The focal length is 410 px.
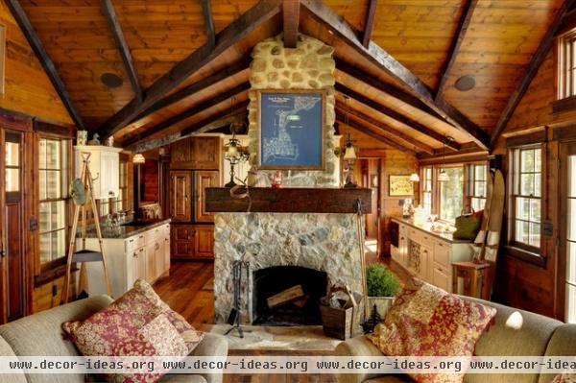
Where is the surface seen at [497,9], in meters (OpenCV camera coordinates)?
(1.99, -1.73, 3.85)

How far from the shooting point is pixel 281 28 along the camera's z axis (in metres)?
4.84

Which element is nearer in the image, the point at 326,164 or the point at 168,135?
the point at 326,164

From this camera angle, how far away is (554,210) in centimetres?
412

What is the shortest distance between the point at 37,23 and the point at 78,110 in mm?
1233

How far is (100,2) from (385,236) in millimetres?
7369

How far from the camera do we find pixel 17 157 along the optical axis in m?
4.20

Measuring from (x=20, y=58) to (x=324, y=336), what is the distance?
431 centimetres

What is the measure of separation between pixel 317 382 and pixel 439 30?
359 cm

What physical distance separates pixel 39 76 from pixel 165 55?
54.7 inches

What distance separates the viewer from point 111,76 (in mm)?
4797

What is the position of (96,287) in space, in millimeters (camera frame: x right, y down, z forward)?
(-2492, 1249, 5289)

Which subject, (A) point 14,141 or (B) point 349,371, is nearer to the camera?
(B) point 349,371

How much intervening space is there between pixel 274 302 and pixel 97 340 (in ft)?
9.84

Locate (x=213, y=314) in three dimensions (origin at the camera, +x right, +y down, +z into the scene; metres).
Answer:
(-0.95, 1.57, 5.20)

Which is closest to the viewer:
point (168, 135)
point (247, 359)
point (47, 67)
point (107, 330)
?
point (107, 330)

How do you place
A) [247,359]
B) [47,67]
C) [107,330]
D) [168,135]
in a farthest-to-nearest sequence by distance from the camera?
[168,135] > [47,67] > [247,359] > [107,330]

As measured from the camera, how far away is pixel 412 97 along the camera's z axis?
538 centimetres

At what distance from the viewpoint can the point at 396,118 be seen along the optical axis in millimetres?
6887

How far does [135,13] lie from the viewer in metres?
4.15

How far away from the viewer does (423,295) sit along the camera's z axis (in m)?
2.65

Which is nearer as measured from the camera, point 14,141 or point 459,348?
point 459,348

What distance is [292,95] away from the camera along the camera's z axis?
4.94m
